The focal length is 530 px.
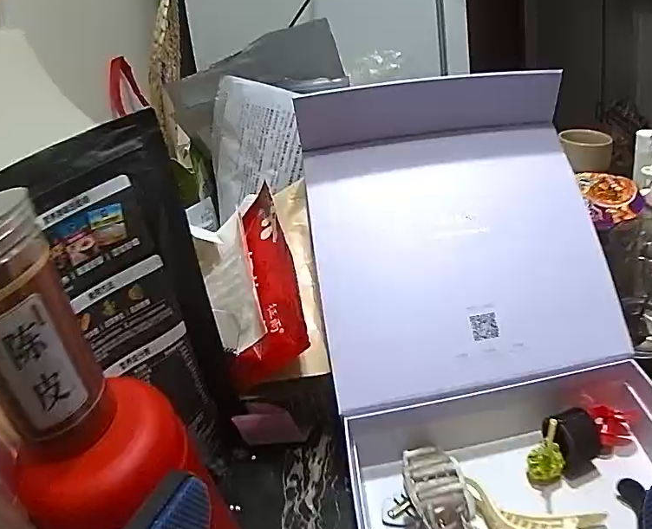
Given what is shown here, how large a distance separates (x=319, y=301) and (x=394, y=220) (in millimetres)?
85

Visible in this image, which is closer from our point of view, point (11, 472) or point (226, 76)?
point (11, 472)

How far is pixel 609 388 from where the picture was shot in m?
0.352

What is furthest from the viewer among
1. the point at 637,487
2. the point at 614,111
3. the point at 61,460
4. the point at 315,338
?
the point at 614,111

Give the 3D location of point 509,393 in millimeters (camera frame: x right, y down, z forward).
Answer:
(127, 90, 348)

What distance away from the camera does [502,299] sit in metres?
0.370

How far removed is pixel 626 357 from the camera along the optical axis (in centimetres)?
34.4

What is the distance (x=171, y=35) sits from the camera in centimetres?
60.2

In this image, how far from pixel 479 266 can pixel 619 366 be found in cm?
13.1

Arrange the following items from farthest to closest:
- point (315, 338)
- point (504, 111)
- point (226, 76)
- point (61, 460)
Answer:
point (226, 76) → point (504, 111) → point (315, 338) → point (61, 460)

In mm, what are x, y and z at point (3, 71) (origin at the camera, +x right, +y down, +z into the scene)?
(-332, -199, 442)

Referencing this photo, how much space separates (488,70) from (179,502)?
155.55 inches

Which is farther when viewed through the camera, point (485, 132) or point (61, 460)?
point (485, 132)

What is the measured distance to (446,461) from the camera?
0.302 m

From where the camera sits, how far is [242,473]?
0.394 meters

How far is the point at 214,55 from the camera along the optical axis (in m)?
0.916

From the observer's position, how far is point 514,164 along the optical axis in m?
0.418

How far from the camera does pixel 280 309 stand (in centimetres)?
37.7

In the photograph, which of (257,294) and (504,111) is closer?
(257,294)

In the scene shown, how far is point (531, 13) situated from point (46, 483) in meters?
3.908

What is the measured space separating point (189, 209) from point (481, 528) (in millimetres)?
411

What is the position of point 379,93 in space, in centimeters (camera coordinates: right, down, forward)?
(3.9, -13.7, 40.7)

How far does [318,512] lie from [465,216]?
249 mm
